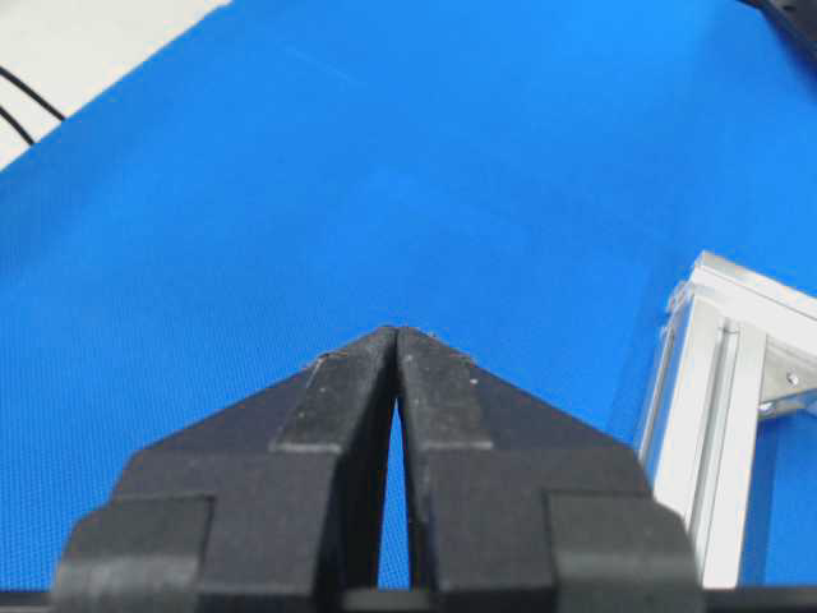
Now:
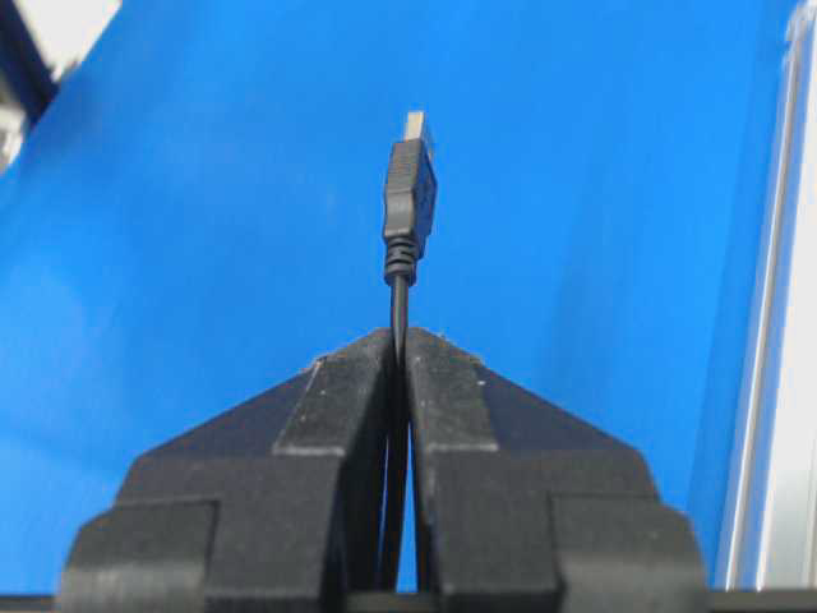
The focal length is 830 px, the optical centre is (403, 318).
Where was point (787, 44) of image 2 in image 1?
[670, 321]
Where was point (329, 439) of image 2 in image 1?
on the gripper
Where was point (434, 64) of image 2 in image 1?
[333, 274]
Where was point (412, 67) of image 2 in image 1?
[311, 272]
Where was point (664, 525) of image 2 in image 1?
on the gripper
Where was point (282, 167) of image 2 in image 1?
[153, 348]
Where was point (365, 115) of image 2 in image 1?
[252, 311]
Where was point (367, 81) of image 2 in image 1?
[262, 277]
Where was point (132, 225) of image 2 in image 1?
out of view
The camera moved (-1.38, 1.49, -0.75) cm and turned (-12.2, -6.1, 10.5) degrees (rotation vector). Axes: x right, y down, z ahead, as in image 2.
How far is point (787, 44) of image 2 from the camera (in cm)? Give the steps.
In image 1: (670, 321)
Lens distortion: small
Corrected for the turn = (670, 321) rotated by (12.2, 6.1, -10.5) degrees = (760, 77)
Parallax in y = 77 - 44 = 33 px
Pixels from centre = 77 - 318 = -241 px
Depth = (focal length * move down - pixels from centre * move ahead) / parallax = (830 * 1.49 - (-241) * (-0.75)) / 33 = (1236.7 - 180.75) / 33 = 1055.95 / 33 = 32.0 cm
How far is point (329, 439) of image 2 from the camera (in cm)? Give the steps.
In image 1: it moves with the camera, so can't triangulate
Estimated depth ~ 9.0 cm
